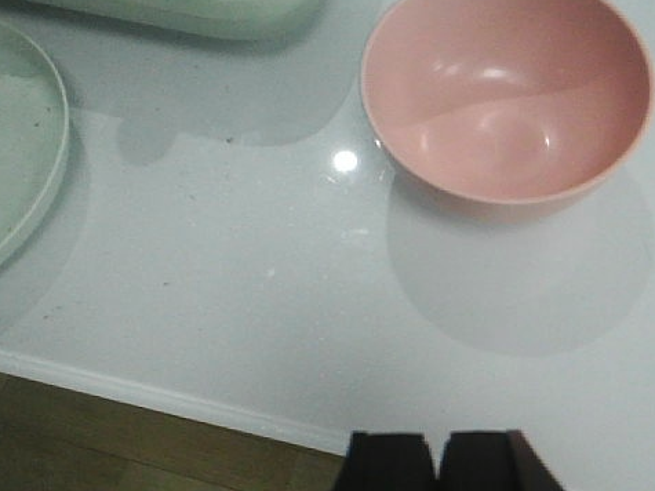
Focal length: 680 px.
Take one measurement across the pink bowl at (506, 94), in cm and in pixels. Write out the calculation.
Actual size ≈ 13.0 cm
Opposite edges: (363, 94), (651, 94)
Size in the image = 651 - 363 = 288 px
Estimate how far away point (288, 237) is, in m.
0.345
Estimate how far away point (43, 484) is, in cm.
107.8
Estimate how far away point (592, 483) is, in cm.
29.8
